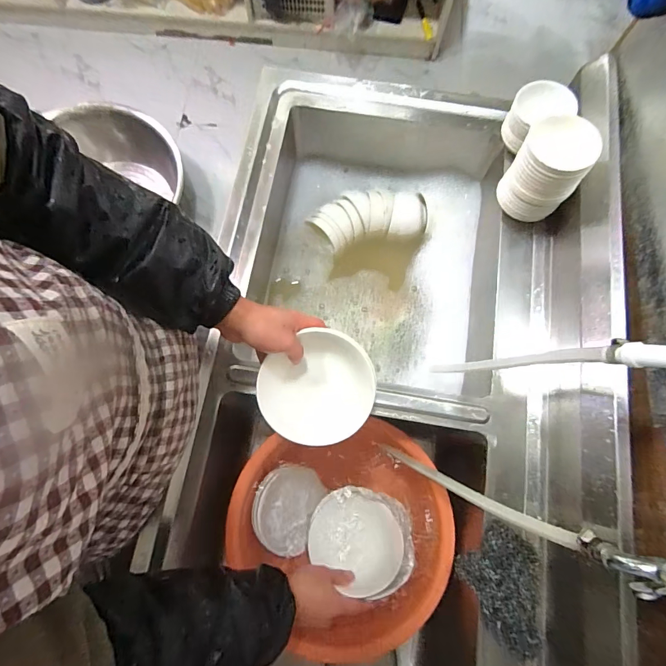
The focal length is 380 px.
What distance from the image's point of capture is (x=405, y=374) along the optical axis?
0.750m

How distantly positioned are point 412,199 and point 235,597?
78.1cm

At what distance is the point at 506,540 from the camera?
50.6 cm

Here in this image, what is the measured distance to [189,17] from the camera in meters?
1.654

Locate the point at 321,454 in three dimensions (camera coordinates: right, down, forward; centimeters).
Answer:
(-2.1, 21.7, 67.7)

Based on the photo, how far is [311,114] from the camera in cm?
74.4

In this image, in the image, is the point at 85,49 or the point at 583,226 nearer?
the point at 583,226

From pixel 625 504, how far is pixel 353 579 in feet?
1.293

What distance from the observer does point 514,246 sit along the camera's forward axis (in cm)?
65.1

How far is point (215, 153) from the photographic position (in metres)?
1.651

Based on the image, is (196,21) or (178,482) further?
(196,21)

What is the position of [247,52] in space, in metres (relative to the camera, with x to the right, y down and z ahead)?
(-0.407, -1.334, 1.800)

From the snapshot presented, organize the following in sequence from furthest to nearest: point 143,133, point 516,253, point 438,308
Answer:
1. point 143,133
2. point 438,308
3. point 516,253

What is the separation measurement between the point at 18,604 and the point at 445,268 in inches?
31.19

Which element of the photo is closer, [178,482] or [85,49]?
[178,482]

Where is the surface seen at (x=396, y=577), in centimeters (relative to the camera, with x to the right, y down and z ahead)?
(10.0, 38.6, 59.9)

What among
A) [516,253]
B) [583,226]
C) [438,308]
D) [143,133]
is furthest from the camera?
[143,133]

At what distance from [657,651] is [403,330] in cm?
56.0

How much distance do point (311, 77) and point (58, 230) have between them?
625 millimetres

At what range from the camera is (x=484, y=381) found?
600 mm

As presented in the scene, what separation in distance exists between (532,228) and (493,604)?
0.568m

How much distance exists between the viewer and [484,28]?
72.15 inches

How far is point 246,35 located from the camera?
5.731 feet
